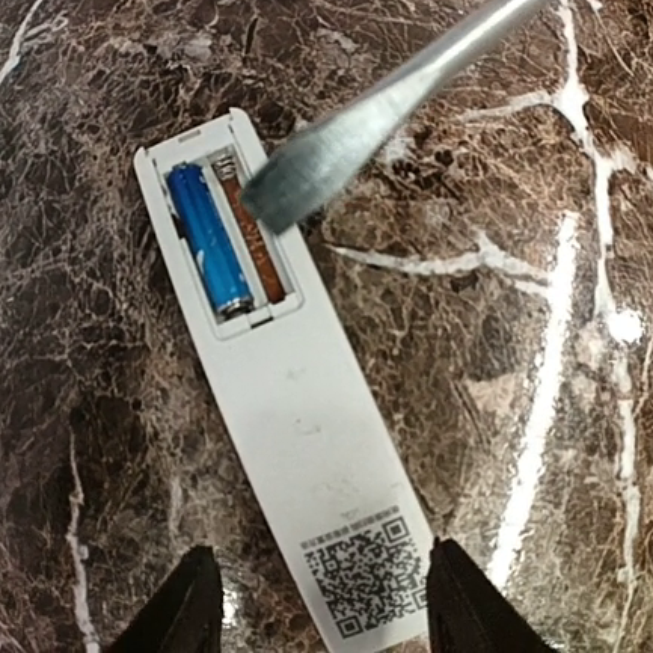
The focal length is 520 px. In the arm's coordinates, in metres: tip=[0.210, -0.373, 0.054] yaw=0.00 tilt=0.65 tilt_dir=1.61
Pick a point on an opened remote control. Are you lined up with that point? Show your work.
Opened remote control: at (296, 427)
Going straight down, the gripper lands at: (327, 542)
Offset right in the image ≈ -0.007 m
Offset up in the image ≈ 0.028 m
Image right, in the arm's axes = (cos(yaw), sin(yaw)) = (cos(0.00), sin(0.00)) = (1.000, 0.000)
Image up, in the arm's axes = (-sin(yaw), cos(yaw)) = (0.000, 1.000)
Move = offset right · image right + offset up · image up = -0.007 · (1.000, 0.000) + 0.028 · (0.000, 1.000) = (-0.007, 0.028) m
Target = tip + move = (0.210, -0.373) + (-0.007, 0.028) = (0.203, -0.345) m
Distance to move = √((-0.007)² + 0.028²) = 0.029 m
Lined up (within 0.02 m)? 0.029 ≥ 0.02, so no
